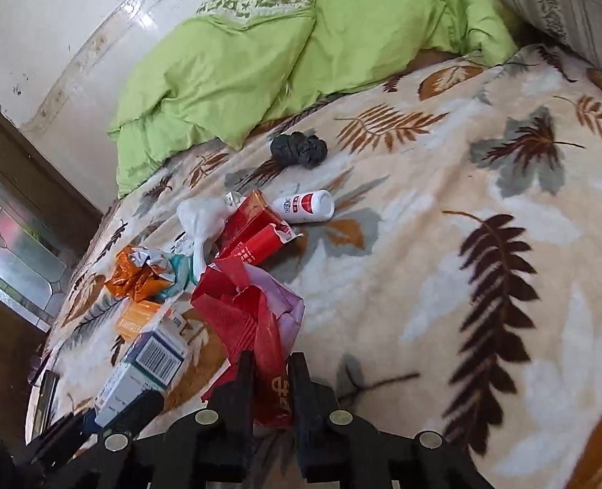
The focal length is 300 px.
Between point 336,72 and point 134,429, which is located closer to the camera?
point 134,429

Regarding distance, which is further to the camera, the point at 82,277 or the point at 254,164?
the point at 82,277

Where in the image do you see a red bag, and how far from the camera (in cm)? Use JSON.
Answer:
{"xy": [244, 311], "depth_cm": 11.9}

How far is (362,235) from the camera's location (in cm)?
25.0

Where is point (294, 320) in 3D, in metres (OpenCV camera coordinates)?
(-0.002, 0.031, 0.115)

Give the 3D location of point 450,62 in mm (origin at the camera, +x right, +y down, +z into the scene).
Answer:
(300, -364, 443)

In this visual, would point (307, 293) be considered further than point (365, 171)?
No

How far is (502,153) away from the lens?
0.765 ft

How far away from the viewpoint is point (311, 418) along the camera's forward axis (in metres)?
0.072

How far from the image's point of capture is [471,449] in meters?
0.104

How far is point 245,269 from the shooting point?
0.128m

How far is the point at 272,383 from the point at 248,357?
0.014m

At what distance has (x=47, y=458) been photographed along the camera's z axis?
0.098 meters

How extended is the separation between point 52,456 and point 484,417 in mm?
268

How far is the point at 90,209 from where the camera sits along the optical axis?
1023 mm

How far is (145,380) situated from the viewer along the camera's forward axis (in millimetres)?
159

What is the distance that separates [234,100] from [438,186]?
441mm

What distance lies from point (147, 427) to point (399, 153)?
1.225 ft
